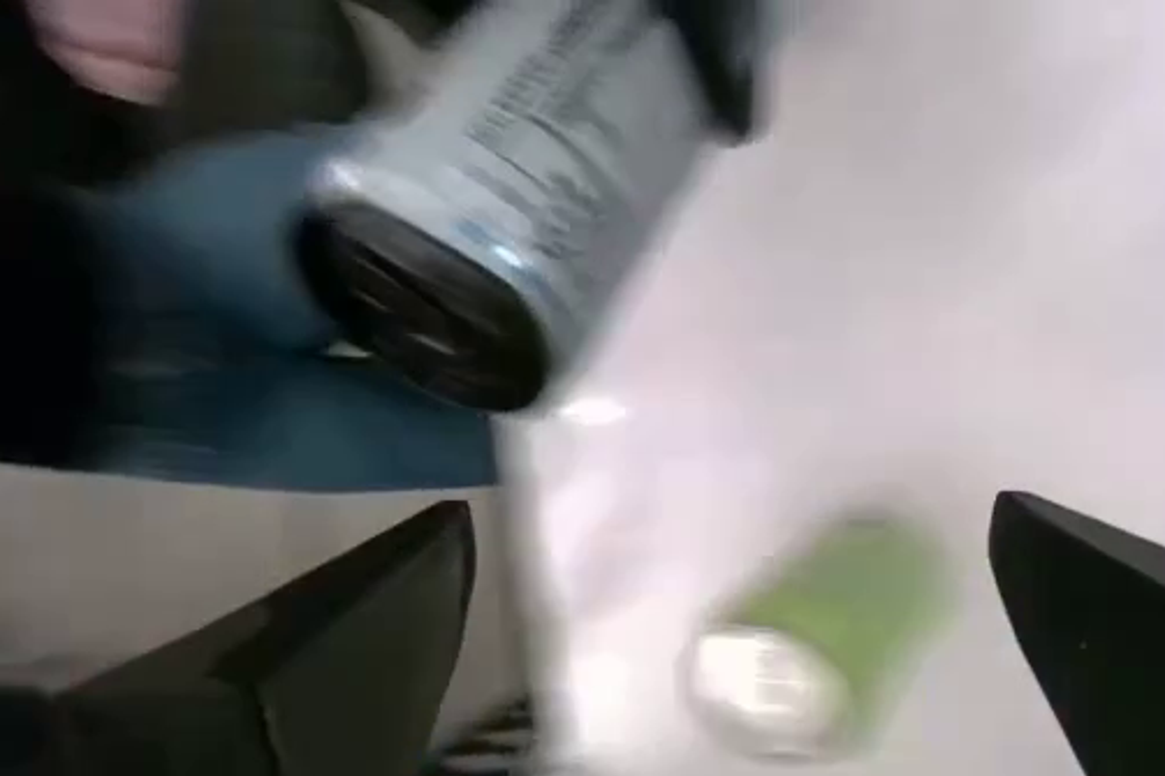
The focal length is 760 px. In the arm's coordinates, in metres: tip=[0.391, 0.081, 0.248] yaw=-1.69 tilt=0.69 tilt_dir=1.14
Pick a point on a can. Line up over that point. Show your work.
Can: at (793, 661)
Where the gripper would land: (1072, 383)
Error right in the picture: about -0.058 m
Error up in the picture: about -0.090 m
Picture right, in the arm's axes = (cos(yaw), sin(yaw)) = (cos(-1.69), sin(-1.69)) = (-0.119, -0.993)
Picture up, in the arm's axes = (-sin(yaw), cos(yaw)) = (0.993, -0.119)
Move = error right * picture right + error up * picture up = -0.058 * (-0.119, -0.993) + (-0.090) * (0.993, -0.119) = (-0.082, 0.068) m
New position = tip + move = (0.391, 0.081) + (-0.082, 0.068) = (0.309, 0.149) m
Length of the move = sqrt((-0.082)^2 + 0.068^2) = 0.107 m
Lined up before the move (within 0.02 m)? 0.107 >= 0.02, so no
